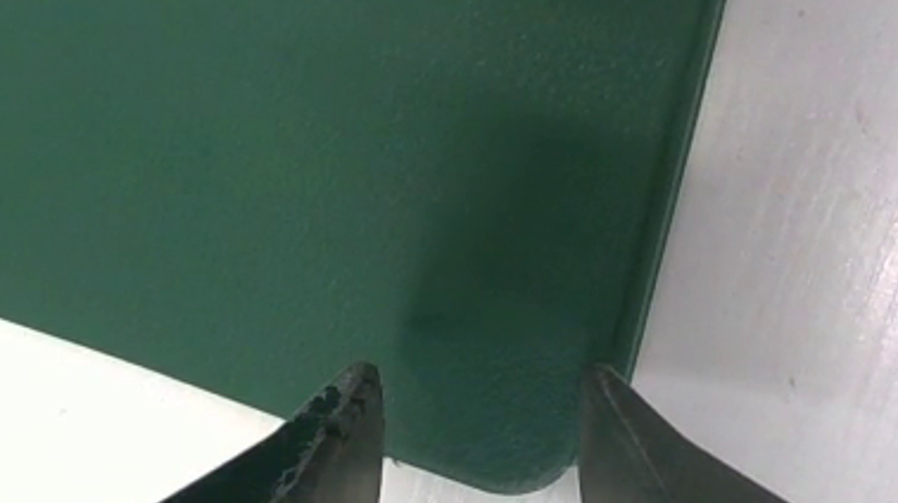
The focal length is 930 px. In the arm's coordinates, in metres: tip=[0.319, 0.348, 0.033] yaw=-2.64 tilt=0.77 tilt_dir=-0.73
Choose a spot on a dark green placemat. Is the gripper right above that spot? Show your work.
Dark green placemat: pixel (243, 46)
Where the gripper would land: (501, 367)
Gap right in the picture: about -0.048 m
Gap up in the picture: about 0.055 m
Picture right, in the arm's axes = (cos(yaw), sin(yaw)) = (cos(-2.64), sin(-2.64)) = (-0.877, -0.481)
Picture up, in the arm's axes = (-sin(yaw), cos(yaw)) = (0.481, -0.877)
Move = gap right * picture right + gap up * picture up = -0.048 * (-0.877, -0.481) + 0.055 * (0.481, -0.877) = (0.069, -0.025) m
Target = tip + move = (0.319, 0.348) + (0.069, -0.025) = (0.388, 0.323) m
Length of the move = sqrt(0.069^2 + (-0.025)^2) = 0.073 m
Lined up (within 0.02 m)? 0.073 >= 0.02, so no
